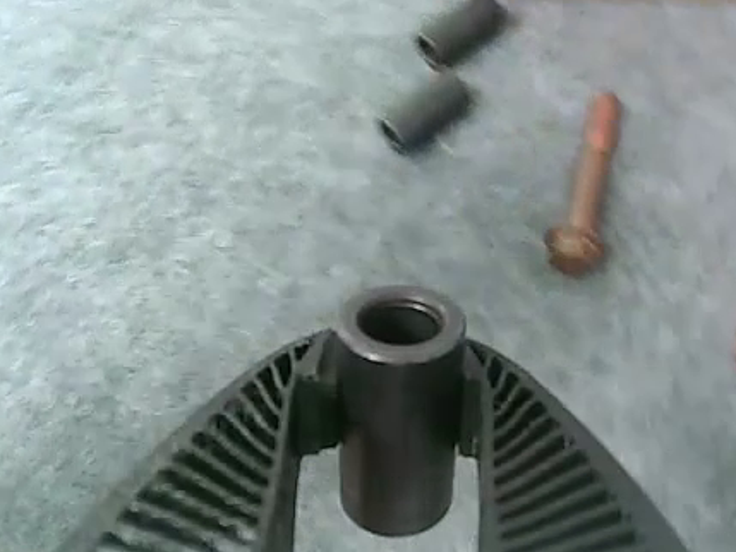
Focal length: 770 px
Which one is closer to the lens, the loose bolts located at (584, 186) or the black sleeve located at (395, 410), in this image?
It looks like the black sleeve is nearer.

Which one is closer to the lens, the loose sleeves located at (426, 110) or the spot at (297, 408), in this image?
It looks like the spot at (297, 408) is nearer.

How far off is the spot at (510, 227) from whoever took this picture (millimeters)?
272 millimeters or so.

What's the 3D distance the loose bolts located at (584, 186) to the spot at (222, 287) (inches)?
Looks like 5.3 inches.

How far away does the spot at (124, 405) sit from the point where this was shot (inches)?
It's roughly 10.8 inches from the lens.

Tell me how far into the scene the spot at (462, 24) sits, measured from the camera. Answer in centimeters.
I'd say 30.1 centimeters.

